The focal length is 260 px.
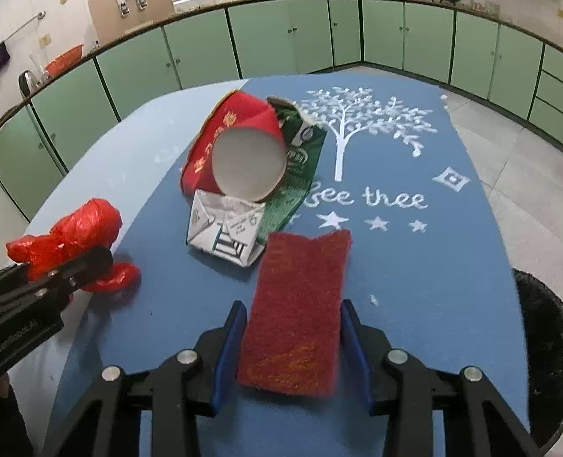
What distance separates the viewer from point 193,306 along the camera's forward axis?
5.57 inches

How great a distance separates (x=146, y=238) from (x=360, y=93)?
318 mm

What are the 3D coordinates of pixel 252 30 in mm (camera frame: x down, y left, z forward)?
(-1355, 214, 1400)

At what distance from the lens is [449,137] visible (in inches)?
8.61

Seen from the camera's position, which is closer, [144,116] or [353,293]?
[353,293]

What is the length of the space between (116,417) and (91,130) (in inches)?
64.42

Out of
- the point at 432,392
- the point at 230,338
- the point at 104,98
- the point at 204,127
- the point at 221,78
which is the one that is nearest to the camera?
the point at 432,392

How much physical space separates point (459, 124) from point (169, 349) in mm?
1704

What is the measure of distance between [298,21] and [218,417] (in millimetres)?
2189

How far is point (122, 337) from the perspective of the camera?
0.132 metres

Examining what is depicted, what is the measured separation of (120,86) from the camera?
1138 mm

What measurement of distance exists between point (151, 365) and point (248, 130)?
0.142 m

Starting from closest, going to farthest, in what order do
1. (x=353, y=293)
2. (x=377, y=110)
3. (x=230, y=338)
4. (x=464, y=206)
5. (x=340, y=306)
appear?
(x=230, y=338), (x=340, y=306), (x=353, y=293), (x=464, y=206), (x=377, y=110)

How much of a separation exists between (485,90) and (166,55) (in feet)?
7.279

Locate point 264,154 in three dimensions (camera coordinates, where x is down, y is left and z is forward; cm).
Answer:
(-4.4, 1.0, 15.1)

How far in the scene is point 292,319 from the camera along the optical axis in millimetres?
107

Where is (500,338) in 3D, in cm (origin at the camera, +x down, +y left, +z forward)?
(5.8, -11.8, 9.4)

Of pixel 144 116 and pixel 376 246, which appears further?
pixel 144 116

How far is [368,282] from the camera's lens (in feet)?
0.442

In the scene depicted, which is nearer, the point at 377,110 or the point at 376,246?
the point at 376,246

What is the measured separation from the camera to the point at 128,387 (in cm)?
6.1

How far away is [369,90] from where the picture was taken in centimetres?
32.7

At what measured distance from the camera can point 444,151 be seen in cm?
20.3
